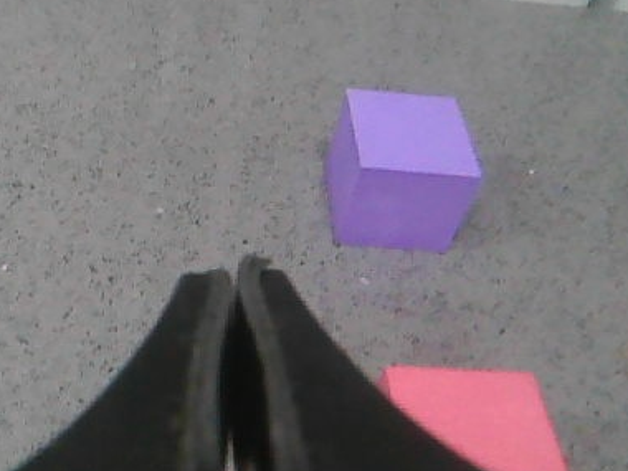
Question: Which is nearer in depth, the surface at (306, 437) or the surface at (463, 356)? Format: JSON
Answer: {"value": "surface at (306, 437)"}

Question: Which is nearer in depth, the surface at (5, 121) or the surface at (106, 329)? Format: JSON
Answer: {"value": "surface at (106, 329)"}

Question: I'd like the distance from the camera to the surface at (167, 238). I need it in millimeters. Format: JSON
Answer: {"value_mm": 419}

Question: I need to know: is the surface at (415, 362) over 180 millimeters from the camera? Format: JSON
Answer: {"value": true}

